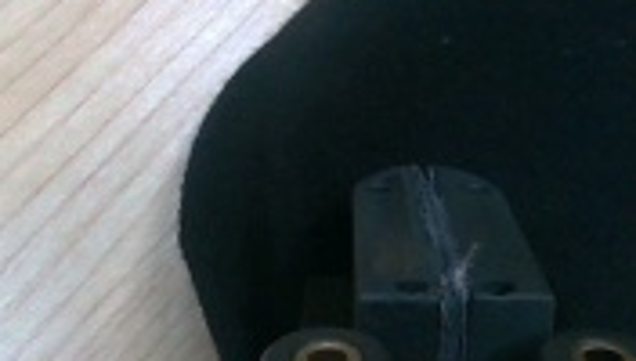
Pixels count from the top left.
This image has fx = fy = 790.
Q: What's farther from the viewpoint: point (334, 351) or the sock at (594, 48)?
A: the sock at (594, 48)
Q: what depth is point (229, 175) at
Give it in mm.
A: 100 millimeters
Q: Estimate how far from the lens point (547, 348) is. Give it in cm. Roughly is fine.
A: 7 centimeters
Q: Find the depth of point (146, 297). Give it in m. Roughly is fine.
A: 0.11 meters
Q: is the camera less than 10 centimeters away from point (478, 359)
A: yes
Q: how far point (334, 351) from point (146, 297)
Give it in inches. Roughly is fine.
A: 2 inches
